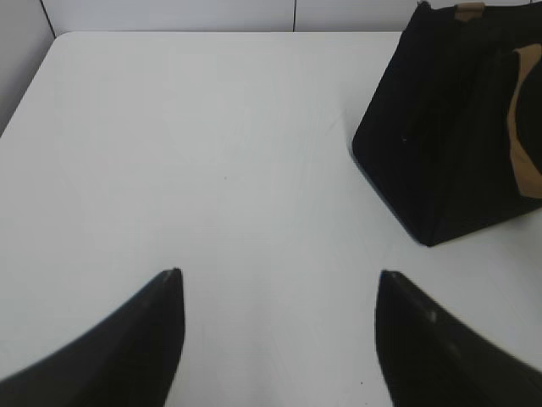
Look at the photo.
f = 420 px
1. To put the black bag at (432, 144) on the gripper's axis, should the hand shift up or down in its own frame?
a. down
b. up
a. down
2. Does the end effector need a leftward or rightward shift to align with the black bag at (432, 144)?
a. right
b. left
a. right
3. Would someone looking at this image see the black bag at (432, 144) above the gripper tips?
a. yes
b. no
a. yes
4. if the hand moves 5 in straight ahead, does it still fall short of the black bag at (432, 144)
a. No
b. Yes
b. Yes
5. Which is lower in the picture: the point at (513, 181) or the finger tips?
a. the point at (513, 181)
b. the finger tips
b. the finger tips
